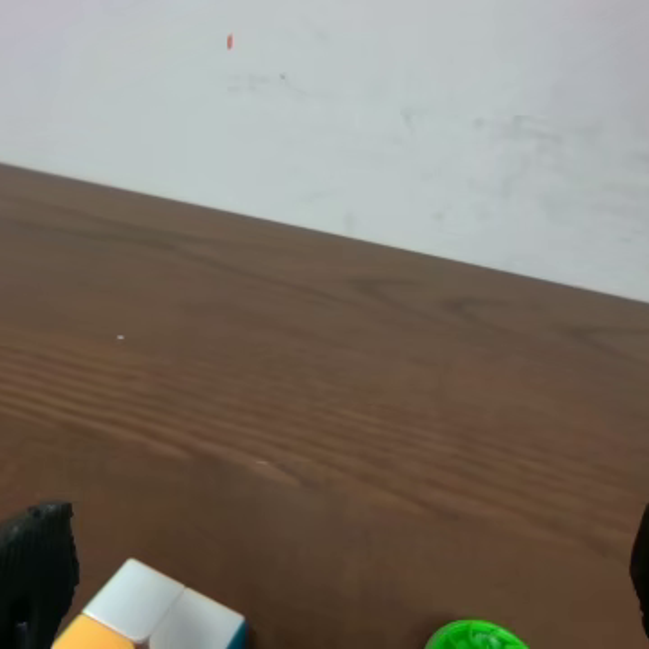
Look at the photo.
Move the jaws to point at the colourful cube at pixel (x=141, y=610): how far each way?

left 6.9 cm, down 10.1 cm

The colourful cube at pixel (x=141, y=610) — how far ahead of the fingertips along the approach axis?

approximately 6.3 cm

